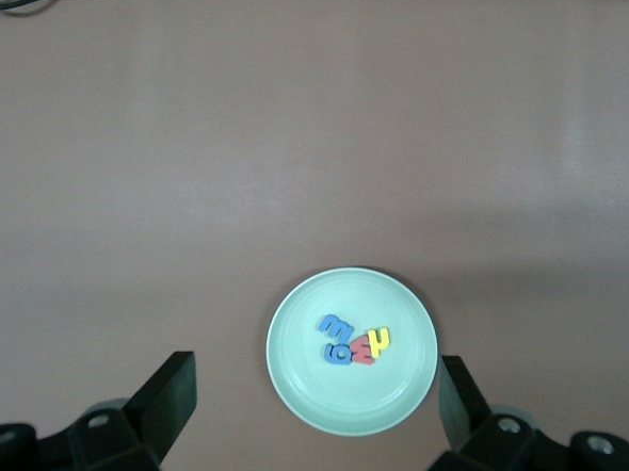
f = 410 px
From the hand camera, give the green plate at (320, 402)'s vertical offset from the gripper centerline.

Shift 189 millimeters down to line up.

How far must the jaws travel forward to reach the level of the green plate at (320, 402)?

Around 321 millimeters to go.

